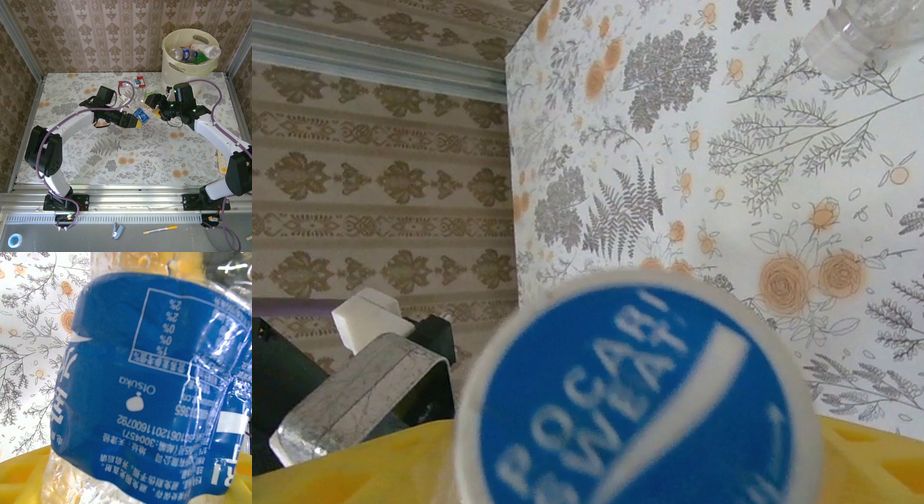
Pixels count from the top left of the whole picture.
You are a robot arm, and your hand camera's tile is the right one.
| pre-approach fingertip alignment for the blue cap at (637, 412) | right: 0.1 cm, up: 2.6 cm |
